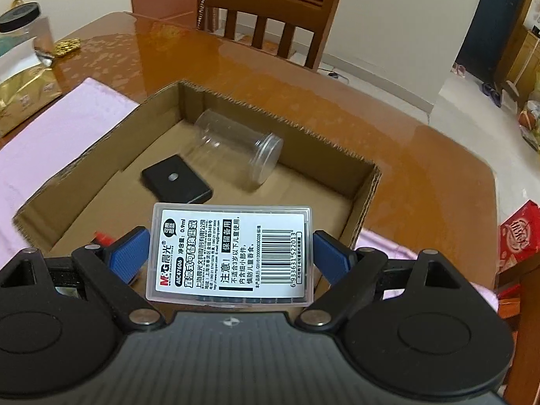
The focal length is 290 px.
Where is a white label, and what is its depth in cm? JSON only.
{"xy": [226, 254], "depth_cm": 13.1}
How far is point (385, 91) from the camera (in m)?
1.839
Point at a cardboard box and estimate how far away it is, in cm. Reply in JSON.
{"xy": [100, 192], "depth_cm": 29.6}
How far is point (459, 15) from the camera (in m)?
1.155
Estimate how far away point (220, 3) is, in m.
0.714
